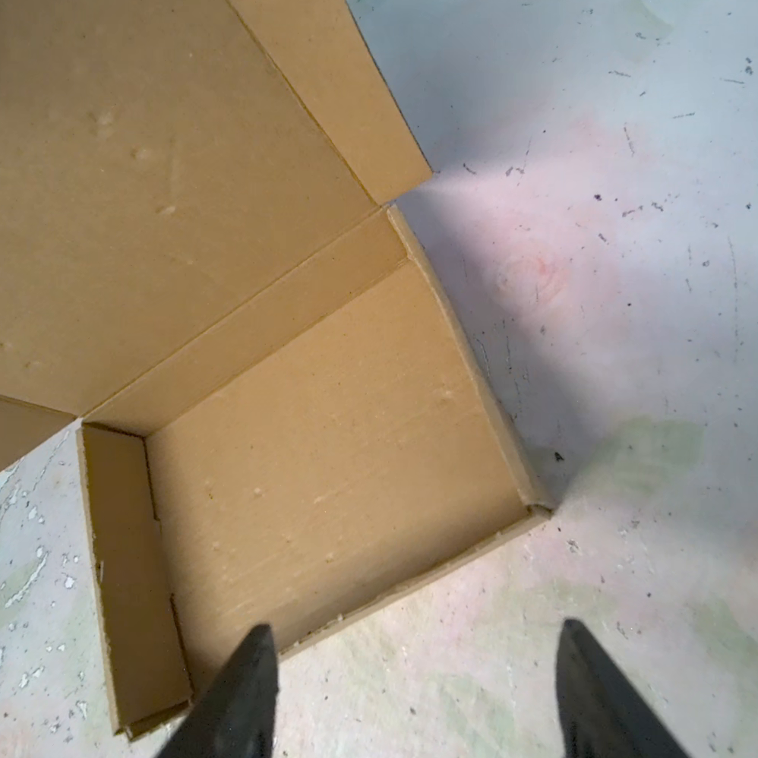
| sideways move to the box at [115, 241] | left by 11.0 centimetres |
| vertical aim offset for the box, gripper frame | up by 3.6 centimetres |
| the box ahead of fingertips along the approach axis | 13.2 centimetres |
